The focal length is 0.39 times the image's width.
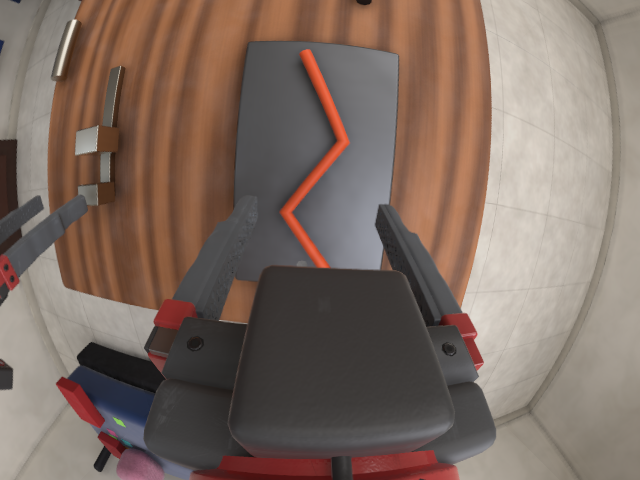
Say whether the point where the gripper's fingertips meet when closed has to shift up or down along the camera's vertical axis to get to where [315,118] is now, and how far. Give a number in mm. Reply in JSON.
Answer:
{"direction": "up", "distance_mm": 96}

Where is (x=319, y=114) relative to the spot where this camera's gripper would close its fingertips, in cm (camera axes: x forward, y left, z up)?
(5.3, -0.1, 10.0)

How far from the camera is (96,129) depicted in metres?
0.175

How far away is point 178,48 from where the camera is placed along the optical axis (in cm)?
19.9

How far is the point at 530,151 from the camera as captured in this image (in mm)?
1004

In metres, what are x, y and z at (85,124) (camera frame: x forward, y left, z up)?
(0.210, 0.321, 0.158)

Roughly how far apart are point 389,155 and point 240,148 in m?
0.147

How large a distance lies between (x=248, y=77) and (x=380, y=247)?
222 millimetres

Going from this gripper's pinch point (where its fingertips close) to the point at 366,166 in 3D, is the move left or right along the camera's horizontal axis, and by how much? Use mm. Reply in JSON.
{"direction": "right", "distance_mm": 47}

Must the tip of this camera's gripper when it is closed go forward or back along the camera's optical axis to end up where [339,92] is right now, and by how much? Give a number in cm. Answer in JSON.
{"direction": "forward", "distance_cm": 4.7}

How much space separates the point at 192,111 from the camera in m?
0.223

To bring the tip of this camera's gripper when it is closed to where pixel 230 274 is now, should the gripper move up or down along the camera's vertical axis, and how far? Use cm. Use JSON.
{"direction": "down", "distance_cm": 3.5}

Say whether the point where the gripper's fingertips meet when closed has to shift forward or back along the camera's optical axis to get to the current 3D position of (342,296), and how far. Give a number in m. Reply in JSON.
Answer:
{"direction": "back", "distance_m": 0.123}

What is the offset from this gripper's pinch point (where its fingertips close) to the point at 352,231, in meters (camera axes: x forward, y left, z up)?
(0.085, -0.034, -0.011)

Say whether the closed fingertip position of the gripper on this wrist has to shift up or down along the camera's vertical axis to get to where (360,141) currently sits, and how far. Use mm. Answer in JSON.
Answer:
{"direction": "up", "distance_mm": 76}

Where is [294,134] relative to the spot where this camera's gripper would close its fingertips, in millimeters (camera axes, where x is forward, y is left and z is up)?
(57, 23, 81)

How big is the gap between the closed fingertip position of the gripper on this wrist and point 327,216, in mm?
81

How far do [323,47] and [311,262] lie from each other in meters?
0.224

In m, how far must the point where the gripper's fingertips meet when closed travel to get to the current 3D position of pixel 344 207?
0.083

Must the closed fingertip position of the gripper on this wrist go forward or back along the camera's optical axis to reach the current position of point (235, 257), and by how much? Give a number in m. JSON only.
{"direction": "back", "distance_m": 0.050}
